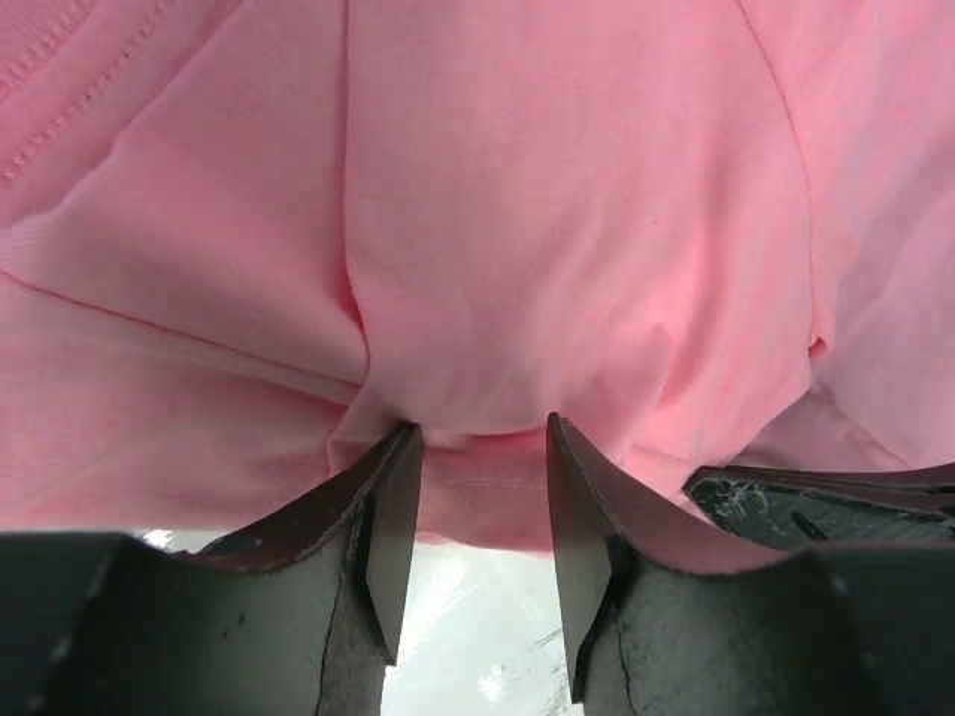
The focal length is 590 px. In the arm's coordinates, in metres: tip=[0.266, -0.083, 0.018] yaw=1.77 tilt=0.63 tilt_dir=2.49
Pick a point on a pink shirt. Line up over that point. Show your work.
Pink shirt: pixel (303, 224)
Going straight down, the gripper lands at: (471, 425)
Error right in the picture ≈ -0.035 m
Error up in the picture ≈ 0.057 m
Picture right, in the arm's axes = (cos(yaw), sin(yaw)) = (cos(1.77), sin(1.77)) = (-0.198, 0.980)
Picture up, in the arm's axes = (-sin(yaw), cos(yaw)) = (-0.980, -0.198)
Move = error right · picture right + error up · picture up = -0.035 · (-0.198, 0.980) + 0.057 · (-0.980, -0.198) = (-0.049, -0.046) m
Goal = tip + move = (0.266, -0.083) + (-0.049, -0.046) = (0.217, -0.129) m
Distance to move = √((-0.049)² + (-0.046)²) = 0.067 m
Already lined up (within 0.02 m)? 0.067 ≥ 0.02, so no
